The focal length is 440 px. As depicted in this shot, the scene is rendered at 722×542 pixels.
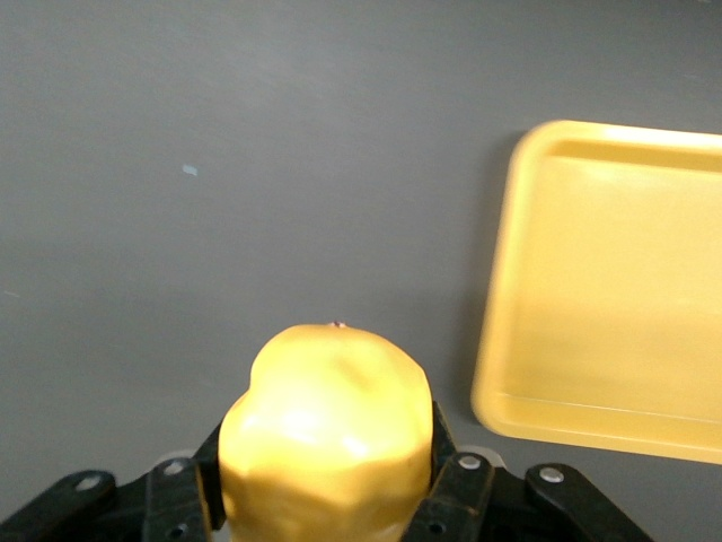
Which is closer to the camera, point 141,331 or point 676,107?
point 676,107

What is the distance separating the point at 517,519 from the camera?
10.1 cm

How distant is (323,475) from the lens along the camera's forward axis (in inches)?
4.56

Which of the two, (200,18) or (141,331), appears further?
(141,331)

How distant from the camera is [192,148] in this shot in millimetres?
376

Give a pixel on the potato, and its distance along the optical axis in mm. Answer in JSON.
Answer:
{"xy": [328, 435], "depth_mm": 117}

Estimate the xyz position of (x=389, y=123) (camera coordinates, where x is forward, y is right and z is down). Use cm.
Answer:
(36.0, 2.1, -12.5)

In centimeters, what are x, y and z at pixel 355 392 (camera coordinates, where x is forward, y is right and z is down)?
(12.3, -0.2, 3.3)

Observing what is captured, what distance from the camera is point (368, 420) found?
12.1 centimetres

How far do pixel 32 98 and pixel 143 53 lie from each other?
4.32 inches

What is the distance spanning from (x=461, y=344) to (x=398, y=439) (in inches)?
11.05

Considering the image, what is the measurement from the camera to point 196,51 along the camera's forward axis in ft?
1.181

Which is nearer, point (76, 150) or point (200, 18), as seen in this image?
point (200, 18)

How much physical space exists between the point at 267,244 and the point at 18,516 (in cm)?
30.3

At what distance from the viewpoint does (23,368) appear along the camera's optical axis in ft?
1.410

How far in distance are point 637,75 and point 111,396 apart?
1.798ft

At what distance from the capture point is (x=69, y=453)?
44.5 centimetres

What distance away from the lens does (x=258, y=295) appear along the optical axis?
39.7 centimetres
